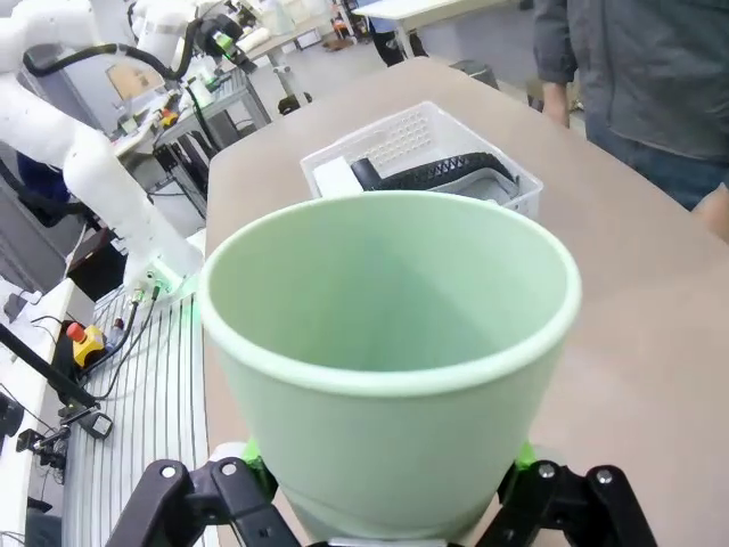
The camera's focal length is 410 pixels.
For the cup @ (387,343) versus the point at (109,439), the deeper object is the point at (109,439).
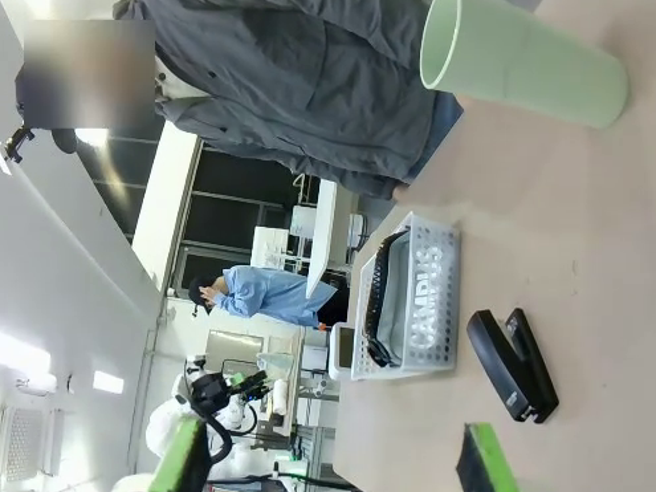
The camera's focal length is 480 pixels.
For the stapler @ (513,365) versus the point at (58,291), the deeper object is the point at (58,291).
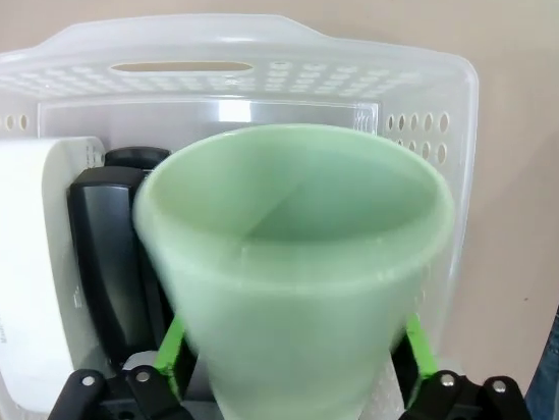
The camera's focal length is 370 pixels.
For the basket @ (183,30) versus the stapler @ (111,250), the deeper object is the stapler.
